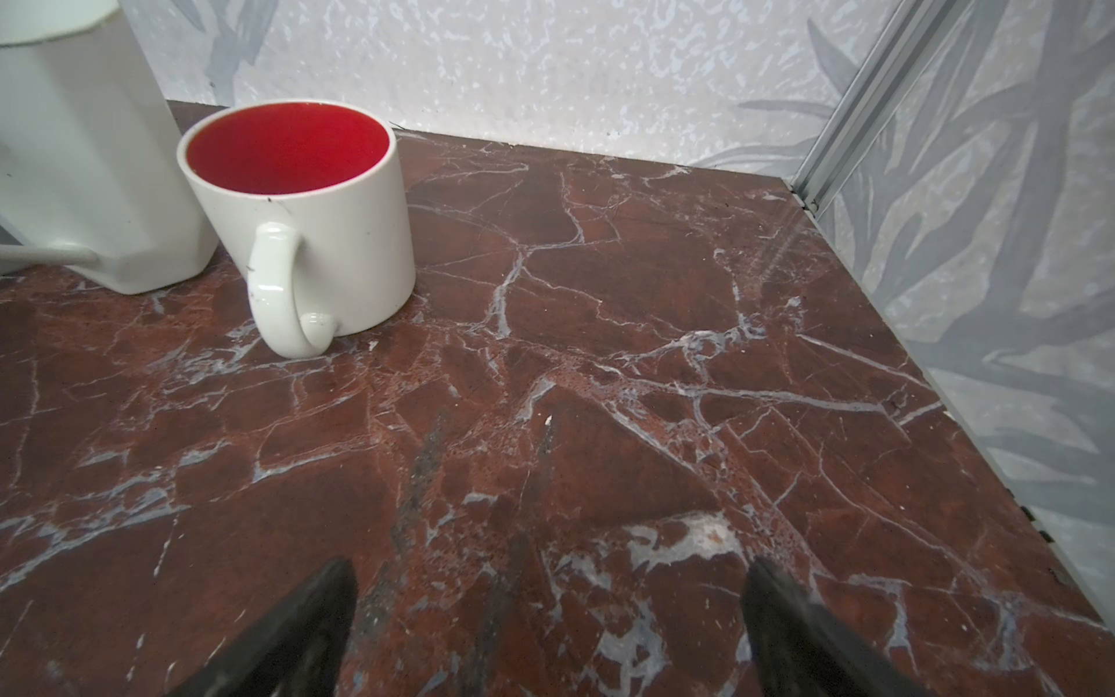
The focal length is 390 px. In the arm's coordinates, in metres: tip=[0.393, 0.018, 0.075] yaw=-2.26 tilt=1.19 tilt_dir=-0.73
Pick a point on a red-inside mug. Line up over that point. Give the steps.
Red-inside mug: at (302, 211)
Going straight down, the gripper lands at: (518, 626)
Offset right in the image: about -0.094 m
Offset up in the image: about 0.118 m
Image right, in the arm's axes = (cos(yaw), sin(yaw)) = (cos(-2.26), sin(-2.26)) = (-0.636, -0.772)
Image up, in the arm's axes = (-sin(yaw), cos(yaw)) = (0.772, -0.636)
Move = offset right * image right + offset up * image up = -0.094 * (-0.636, -0.772) + 0.118 * (0.772, -0.636) = (0.151, -0.002) m
Target = tip + move = (0.393, 0.018) + (0.151, -0.002) = (0.544, 0.016) m
Distance to move = sqrt(0.151^2 + (-0.002)^2) = 0.151 m
Already lined up (within 0.02 m)? 0.151 >= 0.02, so no
